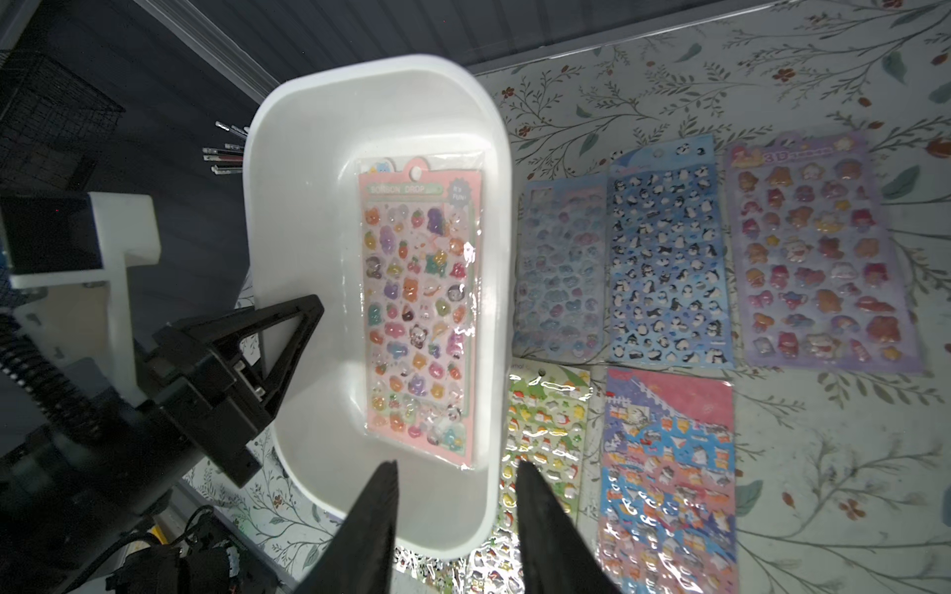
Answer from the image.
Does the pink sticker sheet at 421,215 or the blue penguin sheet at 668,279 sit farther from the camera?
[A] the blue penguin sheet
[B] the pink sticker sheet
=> A
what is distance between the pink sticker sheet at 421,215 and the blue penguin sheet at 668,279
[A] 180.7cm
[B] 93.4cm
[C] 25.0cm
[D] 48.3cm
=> C
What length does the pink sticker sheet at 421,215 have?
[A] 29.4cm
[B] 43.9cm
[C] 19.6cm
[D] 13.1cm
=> C
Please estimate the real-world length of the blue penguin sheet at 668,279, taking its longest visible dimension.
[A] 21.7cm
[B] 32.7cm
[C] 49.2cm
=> A
